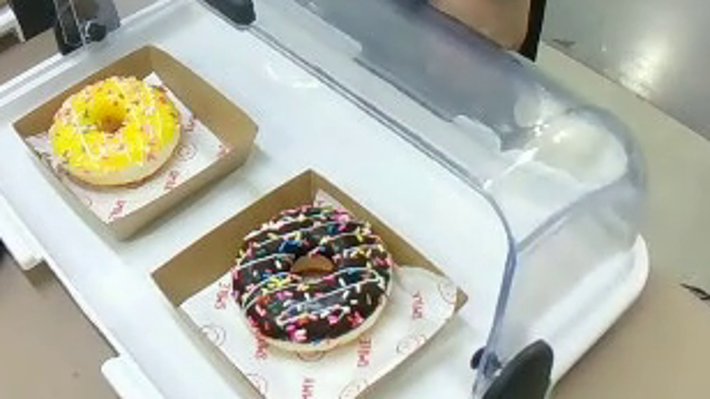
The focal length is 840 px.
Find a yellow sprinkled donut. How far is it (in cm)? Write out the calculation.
Pixel: (116, 132)
Edges: (58, 161), (173, 103)
Size in pixels = √((173 - 58)² + (161 - 103)²) = 129 px
True size ≈ 8.7 cm
Distance from the camera = focal length · true size / size in pixels = 840 · 8.7 / 129 = 56.7 cm
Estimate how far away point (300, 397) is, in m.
0.44
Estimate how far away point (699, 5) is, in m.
1.76
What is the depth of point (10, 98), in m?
0.62
